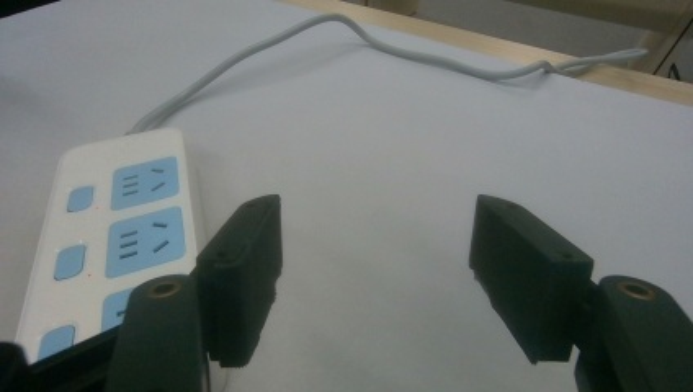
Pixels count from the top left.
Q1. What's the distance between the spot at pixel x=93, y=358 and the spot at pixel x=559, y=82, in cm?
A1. I get 38 cm.

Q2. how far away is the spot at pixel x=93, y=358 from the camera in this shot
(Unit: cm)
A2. It's 6 cm away.

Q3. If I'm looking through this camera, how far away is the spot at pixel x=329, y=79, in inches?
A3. The depth is 13 in.

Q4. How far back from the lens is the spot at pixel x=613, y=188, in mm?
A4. It's about 237 mm away.

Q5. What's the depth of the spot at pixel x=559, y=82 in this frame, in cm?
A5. Somewhere near 33 cm.

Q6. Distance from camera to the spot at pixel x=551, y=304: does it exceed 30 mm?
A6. Yep.

